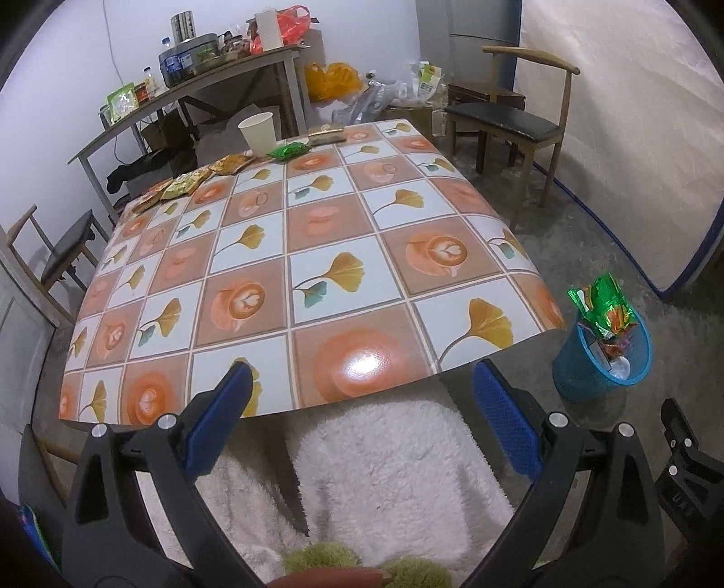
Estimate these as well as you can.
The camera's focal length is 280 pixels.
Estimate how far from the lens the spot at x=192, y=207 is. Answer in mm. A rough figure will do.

415

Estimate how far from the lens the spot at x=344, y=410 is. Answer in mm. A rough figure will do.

188

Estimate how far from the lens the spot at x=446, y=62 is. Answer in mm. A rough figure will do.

1318

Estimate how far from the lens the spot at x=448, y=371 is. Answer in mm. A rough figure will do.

189

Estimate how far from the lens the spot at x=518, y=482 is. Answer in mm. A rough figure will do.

452

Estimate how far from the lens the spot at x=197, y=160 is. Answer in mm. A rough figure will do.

1160

